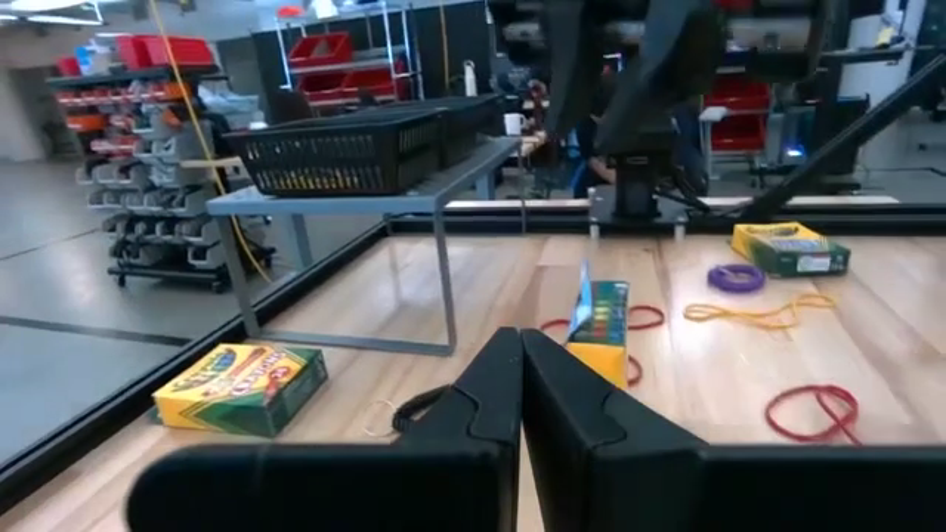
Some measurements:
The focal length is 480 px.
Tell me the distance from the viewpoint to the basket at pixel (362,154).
34.6 cm.

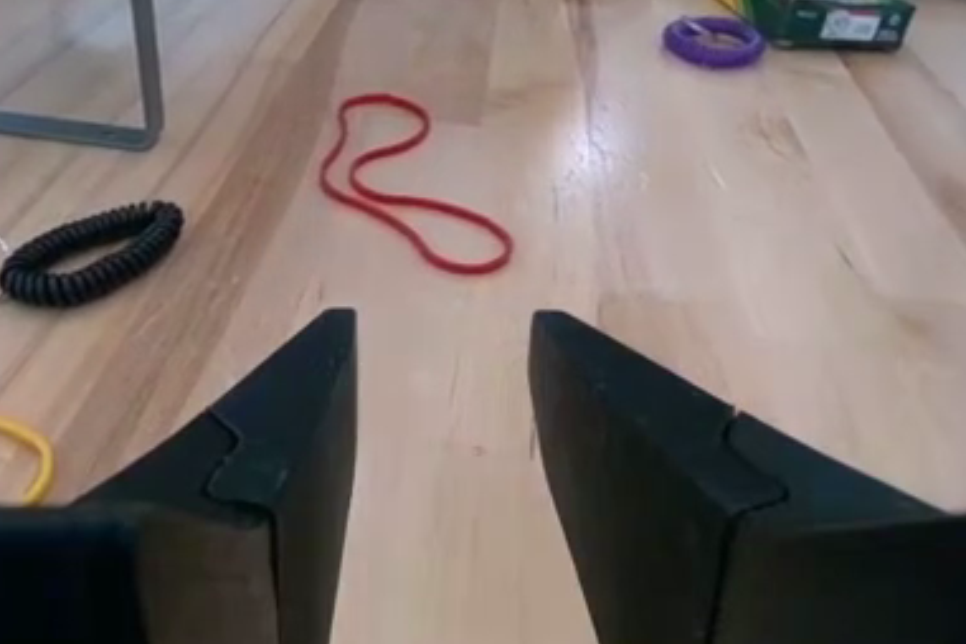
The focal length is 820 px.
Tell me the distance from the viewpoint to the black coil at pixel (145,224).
27.8 cm.

